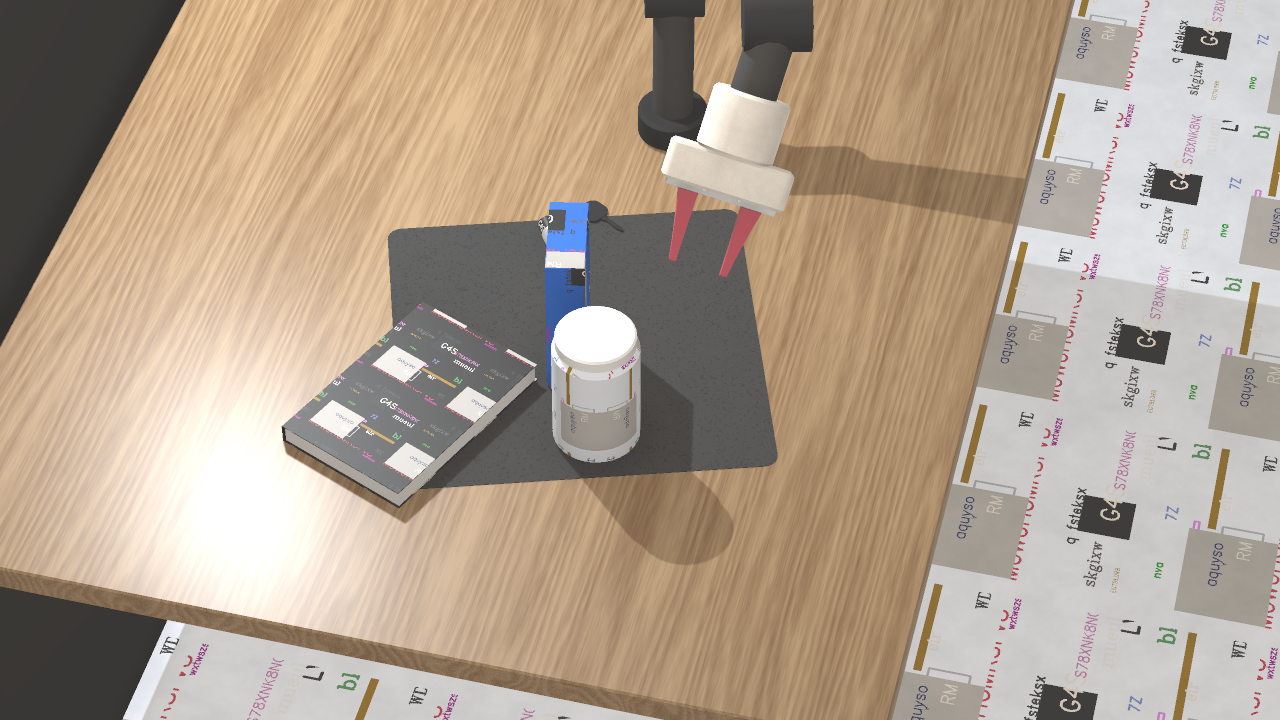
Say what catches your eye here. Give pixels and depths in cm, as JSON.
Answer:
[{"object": "key", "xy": [600, 214], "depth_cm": 363.4}, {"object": "book", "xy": [409, 404], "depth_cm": 341.4}]

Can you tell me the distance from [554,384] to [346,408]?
221mm

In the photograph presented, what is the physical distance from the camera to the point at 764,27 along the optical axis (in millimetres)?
3080

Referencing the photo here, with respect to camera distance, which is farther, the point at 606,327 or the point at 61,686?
the point at 61,686

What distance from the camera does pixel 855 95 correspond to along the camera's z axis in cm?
377.4

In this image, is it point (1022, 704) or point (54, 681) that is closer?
point (54, 681)

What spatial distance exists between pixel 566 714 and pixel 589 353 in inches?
39.61

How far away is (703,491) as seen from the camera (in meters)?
3.364

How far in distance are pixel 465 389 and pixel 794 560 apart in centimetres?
38.4

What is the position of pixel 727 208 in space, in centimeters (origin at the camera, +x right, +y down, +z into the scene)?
(9.3, -16.1, 364.6)

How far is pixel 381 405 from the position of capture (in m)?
3.413

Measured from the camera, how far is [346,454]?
3366 millimetres

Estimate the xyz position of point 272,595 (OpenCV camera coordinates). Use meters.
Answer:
(-0.351, 0.225, 3.269)

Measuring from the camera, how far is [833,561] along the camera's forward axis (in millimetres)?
3301

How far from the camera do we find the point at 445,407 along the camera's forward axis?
3411 millimetres

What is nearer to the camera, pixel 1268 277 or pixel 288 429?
pixel 288 429

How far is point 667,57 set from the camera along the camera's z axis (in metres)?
3.630

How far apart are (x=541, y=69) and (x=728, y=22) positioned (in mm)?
224
